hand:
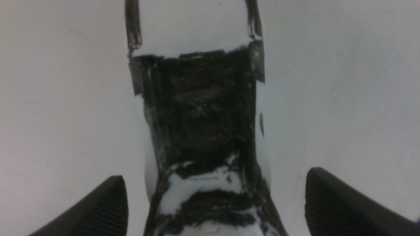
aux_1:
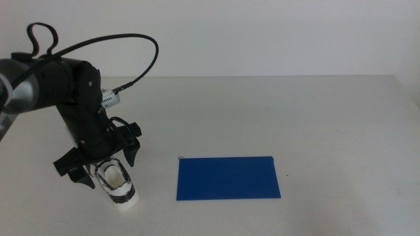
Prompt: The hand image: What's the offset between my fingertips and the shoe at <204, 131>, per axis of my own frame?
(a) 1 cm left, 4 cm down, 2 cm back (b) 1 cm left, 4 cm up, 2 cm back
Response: (b) 1 cm left, 4 cm up, 2 cm back

